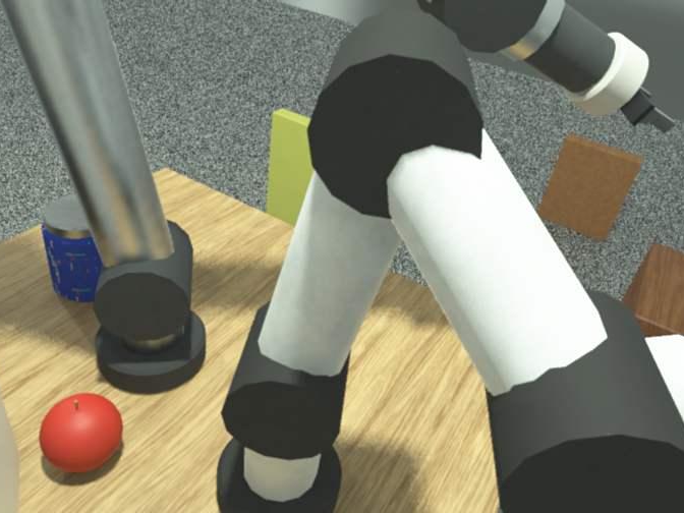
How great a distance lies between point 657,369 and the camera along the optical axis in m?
0.26

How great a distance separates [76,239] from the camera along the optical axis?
651mm

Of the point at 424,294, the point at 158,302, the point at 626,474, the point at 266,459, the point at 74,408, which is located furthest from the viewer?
the point at 424,294

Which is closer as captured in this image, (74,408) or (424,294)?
(74,408)

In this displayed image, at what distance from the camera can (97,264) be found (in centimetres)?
67.5

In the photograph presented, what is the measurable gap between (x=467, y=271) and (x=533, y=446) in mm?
82

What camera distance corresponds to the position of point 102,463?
0.52 meters

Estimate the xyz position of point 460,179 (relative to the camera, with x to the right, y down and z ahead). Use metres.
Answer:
(0.057, -0.037, 0.275)

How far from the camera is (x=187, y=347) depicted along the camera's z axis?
0.62 meters

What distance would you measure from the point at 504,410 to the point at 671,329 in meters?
1.27

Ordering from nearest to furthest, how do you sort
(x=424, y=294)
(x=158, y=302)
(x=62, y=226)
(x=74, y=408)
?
(x=74, y=408) < (x=158, y=302) < (x=62, y=226) < (x=424, y=294)

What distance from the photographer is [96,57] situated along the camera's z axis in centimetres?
43.1

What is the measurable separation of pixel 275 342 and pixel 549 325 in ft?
0.65

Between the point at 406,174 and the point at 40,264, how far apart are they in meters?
0.63

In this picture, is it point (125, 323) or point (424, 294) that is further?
point (424, 294)

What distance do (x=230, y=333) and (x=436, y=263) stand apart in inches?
18.17

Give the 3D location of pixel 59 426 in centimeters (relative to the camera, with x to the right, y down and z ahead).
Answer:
(-24.2, 14.6, 49.6)

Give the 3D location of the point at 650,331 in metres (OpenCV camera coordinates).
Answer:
(0.731, 0.177, 1.354)

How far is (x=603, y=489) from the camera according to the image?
24.1 cm

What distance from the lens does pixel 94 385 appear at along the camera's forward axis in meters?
0.61

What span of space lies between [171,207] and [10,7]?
1.682 feet

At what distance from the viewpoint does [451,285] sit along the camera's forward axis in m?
0.28

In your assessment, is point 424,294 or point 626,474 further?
point 424,294
